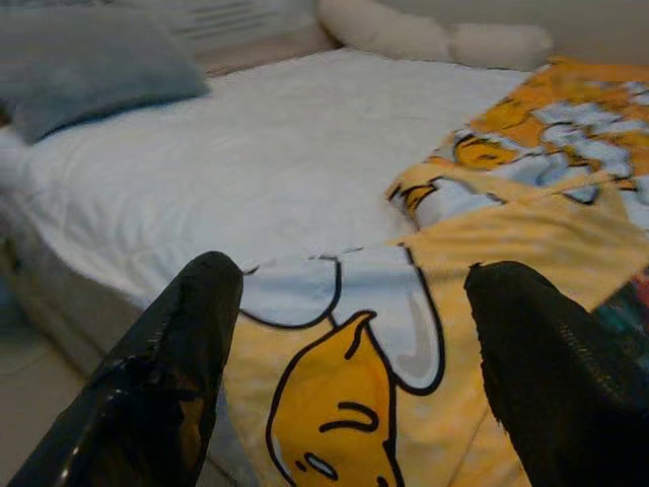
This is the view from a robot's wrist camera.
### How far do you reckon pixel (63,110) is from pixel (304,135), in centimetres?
Roughly 46.9 centimetres.

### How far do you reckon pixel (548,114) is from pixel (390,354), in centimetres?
Roughly 69.4 centimetres.

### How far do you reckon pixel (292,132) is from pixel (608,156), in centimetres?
Roughly 50.3 centimetres.

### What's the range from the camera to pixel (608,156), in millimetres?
Roughly 596 millimetres.

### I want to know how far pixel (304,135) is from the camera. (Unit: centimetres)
Roughly 74.7 centimetres.

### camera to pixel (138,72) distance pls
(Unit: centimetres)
Roughly 85.8 centimetres.

